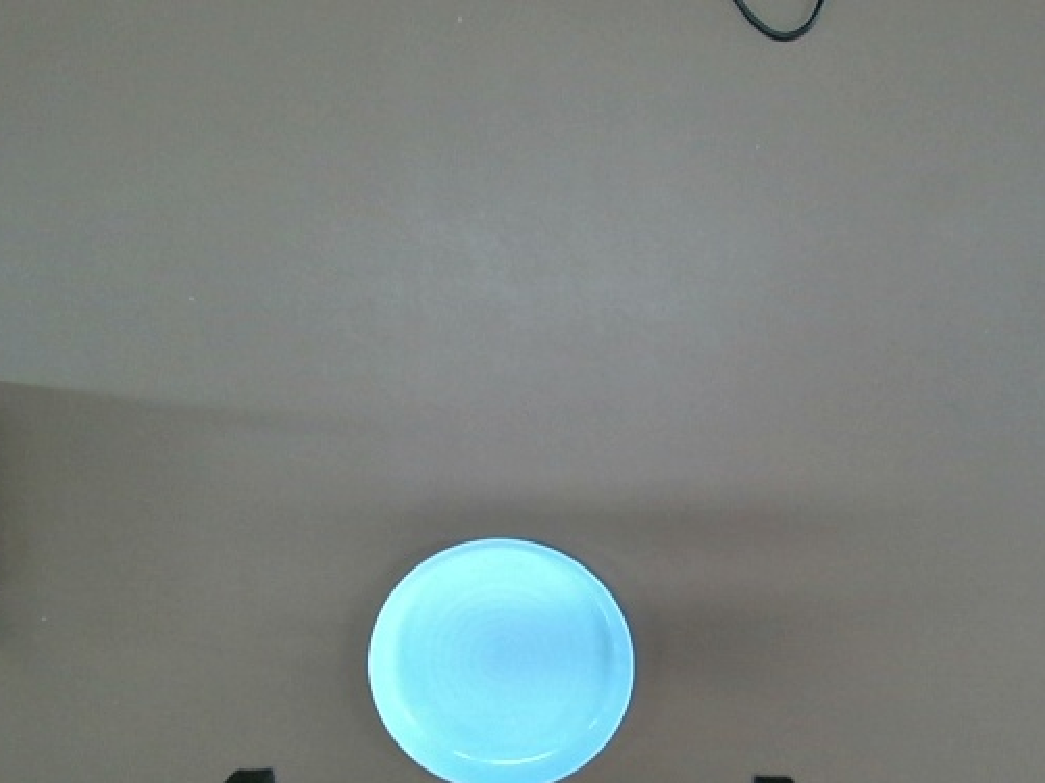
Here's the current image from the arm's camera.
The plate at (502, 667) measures 186 millimetres across.
